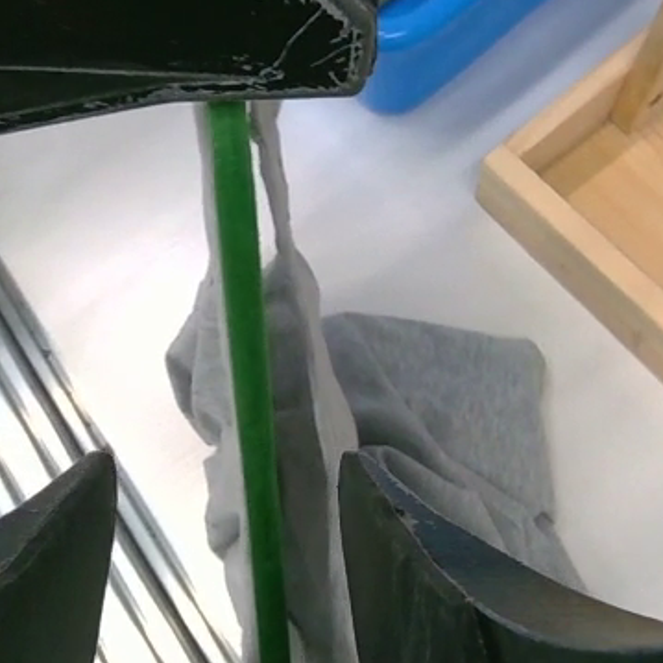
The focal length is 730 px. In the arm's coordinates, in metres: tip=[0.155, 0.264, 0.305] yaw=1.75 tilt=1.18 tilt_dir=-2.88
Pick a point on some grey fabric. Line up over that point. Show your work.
Grey fabric: at (442, 401)
Spot straight below the gripper: (336, 547)
Error right in the image ≈ 0.065 m
Error up in the image ≈ 0.078 m
Image right, in the arm's axes = (cos(yaw), sin(yaw)) = (cos(1.75), sin(1.75)) = (-0.178, 0.984)
Image up, in the arm's axes = (-sin(yaw), cos(yaw)) = (-0.984, -0.178)
Move = error right × image right + error up × image up = 0.065 × (-0.178, 0.984) + 0.078 × (-0.984, -0.178) = (-0.088, 0.050) m
New position = tip + move = (0.155, 0.264) + (-0.088, 0.050) = (0.067, 0.314) m
Distance to move = √((-0.088)² + 0.050²) = 0.101 m
Lined up before moving (within 0.02 m)? 0.101 ≥ 0.02, so no
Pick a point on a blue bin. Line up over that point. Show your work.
Blue bin: at (434, 36)
Spot straight below the gripper: (336, 547)
Error right in the image ≈ 0.069 m
Error up in the image ≈ 0.243 m
Image right, in the arm's axes = (cos(yaw), sin(yaw)) = (cos(1.75), sin(1.75)) = (-0.178, 0.984)
Image up, in the arm's axes = (-sin(yaw), cos(yaw)) = (-0.984, -0.178)
Move = error right × image right + error up × image up = 0.069 × (-0.178, 0.984) + 0.243 × (-0.984, -0.178) = (-0.251, 0.025) m
New position = tip + move = (0.155, 0.264) + (-0.251, 0.025) = (-0.096, 0.289) m
Distance to move = √((-0.251)² + 0.025²) = 0.252 m
Lined up before moving (within 0.02 m)? 0.252 ≥ 0.02, so no
